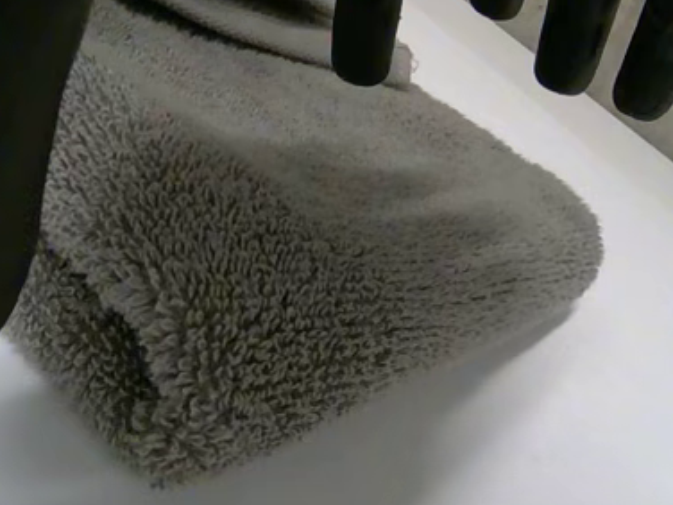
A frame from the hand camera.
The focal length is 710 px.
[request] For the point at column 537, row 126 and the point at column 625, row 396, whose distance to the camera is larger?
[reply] point at column 537, row 126
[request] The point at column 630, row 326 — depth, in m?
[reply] 0.414
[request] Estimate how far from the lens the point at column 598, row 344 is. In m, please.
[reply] 0.392
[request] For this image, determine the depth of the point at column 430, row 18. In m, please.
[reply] 0.636
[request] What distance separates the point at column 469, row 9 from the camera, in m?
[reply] 0.697
